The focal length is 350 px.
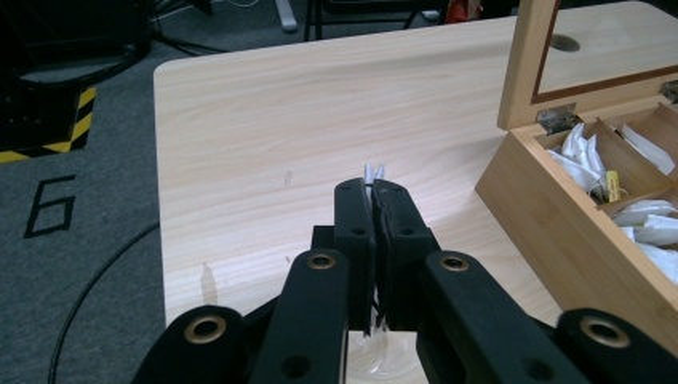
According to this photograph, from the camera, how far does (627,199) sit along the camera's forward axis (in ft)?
0.750

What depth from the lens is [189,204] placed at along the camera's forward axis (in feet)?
0.980

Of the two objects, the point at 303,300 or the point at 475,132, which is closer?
the point at 303,300

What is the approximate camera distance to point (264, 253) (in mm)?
273

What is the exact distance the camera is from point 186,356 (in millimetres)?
53

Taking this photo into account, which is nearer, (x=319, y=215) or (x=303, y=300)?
(x=303, y=300)

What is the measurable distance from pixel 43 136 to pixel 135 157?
1.152 ft

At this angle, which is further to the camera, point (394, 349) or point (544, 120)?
point (544, 120)

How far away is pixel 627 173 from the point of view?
26.3cm

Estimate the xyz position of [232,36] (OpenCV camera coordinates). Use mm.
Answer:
(-514, -754, 1667)

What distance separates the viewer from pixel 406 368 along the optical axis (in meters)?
0.226

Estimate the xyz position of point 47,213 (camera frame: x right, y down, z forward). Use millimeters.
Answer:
(-865, 63, 1019)

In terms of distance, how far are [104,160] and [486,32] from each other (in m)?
1.195

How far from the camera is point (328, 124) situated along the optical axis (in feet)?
1.211

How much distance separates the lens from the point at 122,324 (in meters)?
0.841

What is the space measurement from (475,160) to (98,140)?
1311 millimetres

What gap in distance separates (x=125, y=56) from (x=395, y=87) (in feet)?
5.022
